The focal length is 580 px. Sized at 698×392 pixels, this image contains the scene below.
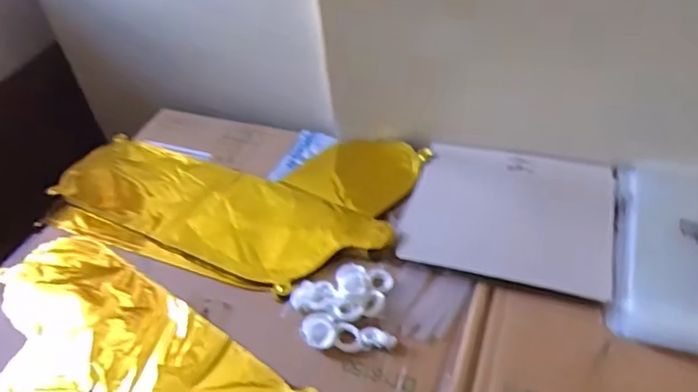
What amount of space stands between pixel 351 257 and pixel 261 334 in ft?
0.376

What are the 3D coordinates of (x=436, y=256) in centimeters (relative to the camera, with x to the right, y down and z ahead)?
(8.6, 6.0, 56.9)

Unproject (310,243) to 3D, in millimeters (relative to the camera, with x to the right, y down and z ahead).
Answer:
(-39, 49, 596)

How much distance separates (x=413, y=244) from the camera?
57.7 centimetres

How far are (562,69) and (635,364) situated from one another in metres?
0.369

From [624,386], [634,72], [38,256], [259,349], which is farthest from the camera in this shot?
[634,72]

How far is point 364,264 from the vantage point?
57.3cm

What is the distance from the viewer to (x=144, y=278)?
58.8 centimetres

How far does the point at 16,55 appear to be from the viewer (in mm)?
1026

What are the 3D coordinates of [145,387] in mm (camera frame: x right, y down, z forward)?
(-172, 162, 493)

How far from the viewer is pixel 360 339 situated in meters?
0.512

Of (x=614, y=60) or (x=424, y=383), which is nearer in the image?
(x=424, y=383)

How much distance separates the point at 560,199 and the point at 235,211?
34.7cm

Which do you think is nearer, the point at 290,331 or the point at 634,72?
the point at 290,331

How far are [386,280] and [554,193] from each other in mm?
203

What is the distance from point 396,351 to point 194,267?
0.226m

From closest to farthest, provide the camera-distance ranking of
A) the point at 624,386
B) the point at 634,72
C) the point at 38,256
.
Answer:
the point at 624,386 → the point at 38,256 → the point at 634,72

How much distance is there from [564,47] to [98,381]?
2.006 ft

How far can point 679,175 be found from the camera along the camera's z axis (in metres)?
0.614

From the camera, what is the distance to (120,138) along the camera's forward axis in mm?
778

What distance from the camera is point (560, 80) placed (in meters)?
0.707

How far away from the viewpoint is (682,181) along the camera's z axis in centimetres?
60.8
